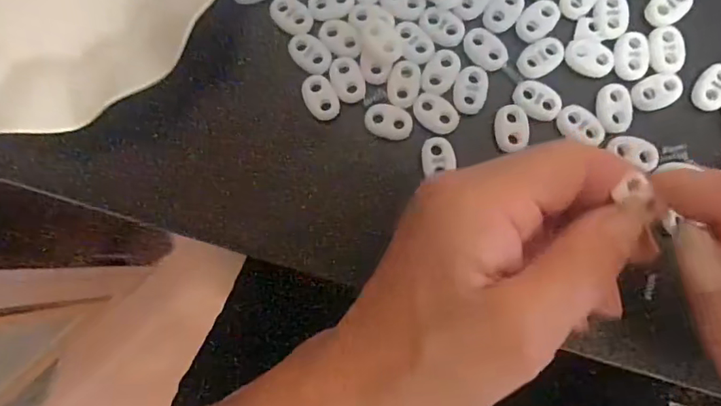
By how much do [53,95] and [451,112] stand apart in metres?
0.187

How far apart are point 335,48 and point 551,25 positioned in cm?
10.3

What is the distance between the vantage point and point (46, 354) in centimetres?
88.8

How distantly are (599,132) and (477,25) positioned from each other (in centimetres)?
7.6

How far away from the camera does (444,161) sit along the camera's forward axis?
0.236 m

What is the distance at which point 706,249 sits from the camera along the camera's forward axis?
0.485ft

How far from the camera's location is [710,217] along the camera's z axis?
0.143 metres

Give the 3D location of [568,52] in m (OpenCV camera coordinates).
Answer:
(0.098, -0.070, 0.240)

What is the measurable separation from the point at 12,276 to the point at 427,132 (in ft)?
2.610

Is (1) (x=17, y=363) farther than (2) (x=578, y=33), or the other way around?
(1) (x=17, y=363)

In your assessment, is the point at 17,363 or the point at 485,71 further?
the point at 17,363

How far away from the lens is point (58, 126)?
0.229 m

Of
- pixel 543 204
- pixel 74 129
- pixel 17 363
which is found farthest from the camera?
pixel 17 363

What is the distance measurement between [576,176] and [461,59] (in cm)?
10.3

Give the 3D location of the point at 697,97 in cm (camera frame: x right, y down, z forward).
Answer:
(15.6, -4.8, 23.6)

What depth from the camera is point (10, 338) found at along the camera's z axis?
820 millimetres

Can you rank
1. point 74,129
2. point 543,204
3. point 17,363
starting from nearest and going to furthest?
point 543,204
point 74,129
point 17,363

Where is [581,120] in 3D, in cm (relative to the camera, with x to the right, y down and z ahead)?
(10.2, -3.8, 23.5)

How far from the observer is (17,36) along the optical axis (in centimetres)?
25.6

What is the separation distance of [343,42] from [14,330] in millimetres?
844

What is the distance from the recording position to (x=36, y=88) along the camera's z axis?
243mm

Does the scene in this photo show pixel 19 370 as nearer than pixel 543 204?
No

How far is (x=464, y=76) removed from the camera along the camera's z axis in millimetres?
241
